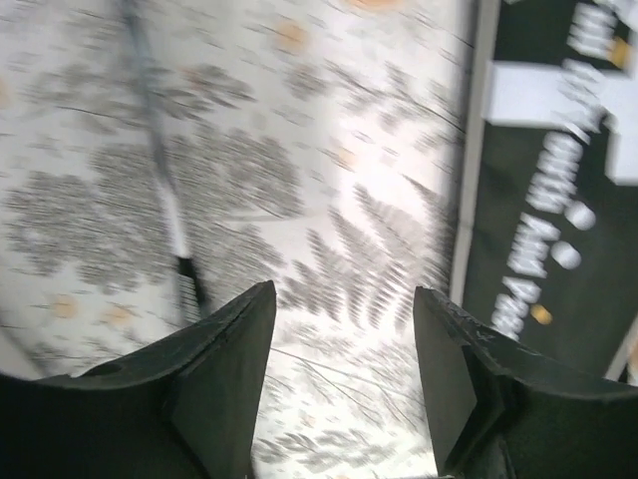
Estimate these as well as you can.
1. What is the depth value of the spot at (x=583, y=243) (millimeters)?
~236 mm.
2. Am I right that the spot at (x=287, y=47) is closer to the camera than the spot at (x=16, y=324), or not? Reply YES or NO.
YES.
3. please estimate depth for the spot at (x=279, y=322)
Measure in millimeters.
~266 mm.
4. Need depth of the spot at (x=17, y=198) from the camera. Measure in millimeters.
~230 mm.
